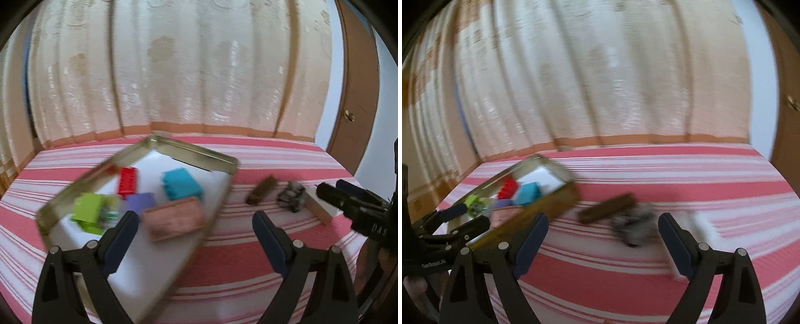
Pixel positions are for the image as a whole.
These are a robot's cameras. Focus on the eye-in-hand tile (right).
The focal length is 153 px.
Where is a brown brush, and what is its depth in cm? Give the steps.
Location: (608, 208)
Edge pixels: (578, 220), (635, 197)
Span in the image = √((635 − 578)² + (220 − 197)²) = 61 px
Physical span ≈ 9.5 cm
Depth = focal length × physical span ÷ span in the image = 153 × 9.5 ÷ 61 = 23.8 cm
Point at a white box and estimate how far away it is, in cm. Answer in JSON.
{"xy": [704, 226], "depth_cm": 17.4}
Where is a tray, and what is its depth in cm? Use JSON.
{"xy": [554, 202], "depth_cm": 22.9}
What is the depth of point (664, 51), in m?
0.27
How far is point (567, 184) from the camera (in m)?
0.24
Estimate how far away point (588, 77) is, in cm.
36.0
